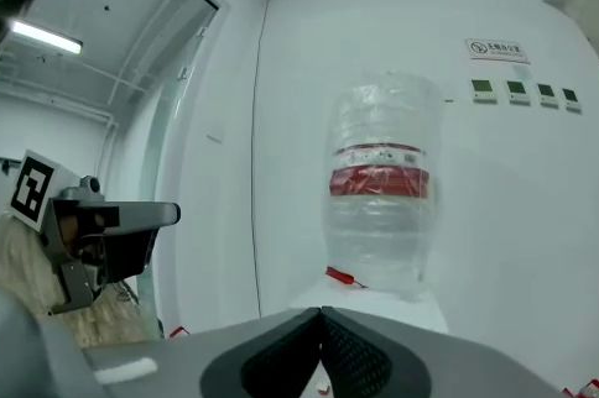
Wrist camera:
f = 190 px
The bottle measures 21.5 cm across.
Seen from the camera, the bottle lies at a depth of 33.6 cm.
